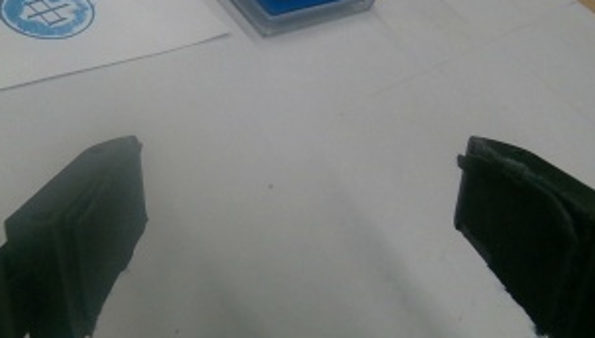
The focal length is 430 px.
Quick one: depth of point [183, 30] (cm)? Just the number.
20.3
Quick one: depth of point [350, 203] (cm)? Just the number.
17.8
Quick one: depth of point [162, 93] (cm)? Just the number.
17.8
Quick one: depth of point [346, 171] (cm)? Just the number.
18.7
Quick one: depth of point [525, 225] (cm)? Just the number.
7.9
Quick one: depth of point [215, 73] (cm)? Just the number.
19.4
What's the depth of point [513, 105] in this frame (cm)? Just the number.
26.0
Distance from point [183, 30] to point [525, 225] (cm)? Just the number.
17.5
